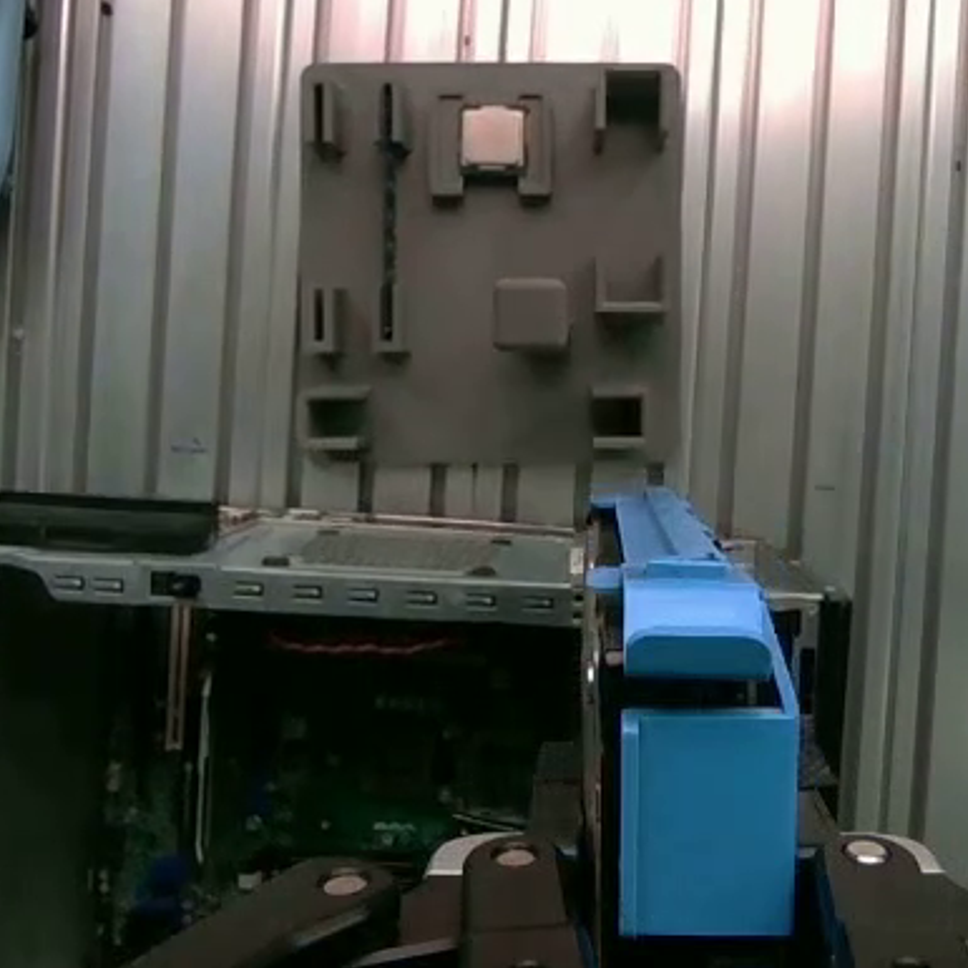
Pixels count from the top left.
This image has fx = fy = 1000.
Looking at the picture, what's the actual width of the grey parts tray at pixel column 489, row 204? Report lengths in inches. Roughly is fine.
8 in.
